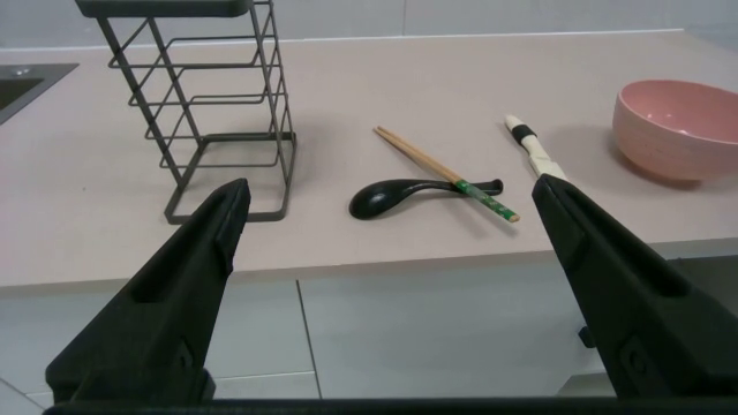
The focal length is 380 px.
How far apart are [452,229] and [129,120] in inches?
18.56

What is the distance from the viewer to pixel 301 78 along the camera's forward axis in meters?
0.635

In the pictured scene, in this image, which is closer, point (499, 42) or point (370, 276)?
point (370, 276)

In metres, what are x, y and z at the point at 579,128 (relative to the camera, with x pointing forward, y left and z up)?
(0.510, -0.290, 0.112)

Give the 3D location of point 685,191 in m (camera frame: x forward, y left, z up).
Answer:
(0.408, -0.349, 0.020)

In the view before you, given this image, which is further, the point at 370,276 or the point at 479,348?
the point at 479,348

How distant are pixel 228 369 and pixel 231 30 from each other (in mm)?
642

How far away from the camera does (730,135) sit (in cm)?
42.4

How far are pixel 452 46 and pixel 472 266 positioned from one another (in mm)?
566

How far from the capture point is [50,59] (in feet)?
2.366

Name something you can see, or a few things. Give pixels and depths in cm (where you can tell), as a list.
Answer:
- spoon (386, 200): 36.9 cm
- rack (218, 104)

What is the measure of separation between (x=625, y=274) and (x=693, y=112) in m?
0.517

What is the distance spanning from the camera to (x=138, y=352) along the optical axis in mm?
66

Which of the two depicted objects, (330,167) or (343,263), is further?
(330,167)

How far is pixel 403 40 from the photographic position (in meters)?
0.780

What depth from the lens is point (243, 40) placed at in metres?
0.773

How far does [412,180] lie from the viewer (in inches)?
14.85

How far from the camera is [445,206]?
38.8 cm
